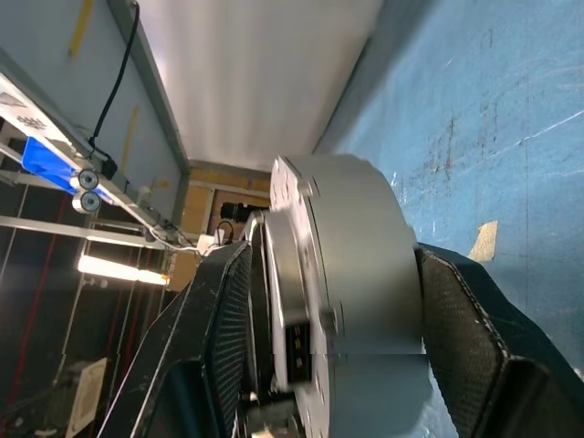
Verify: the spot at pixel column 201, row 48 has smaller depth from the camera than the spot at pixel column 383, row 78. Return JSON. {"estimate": false}
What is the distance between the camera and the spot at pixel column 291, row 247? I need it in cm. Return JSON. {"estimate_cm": 9.9}
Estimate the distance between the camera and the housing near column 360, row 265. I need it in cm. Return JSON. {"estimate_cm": 8.4}
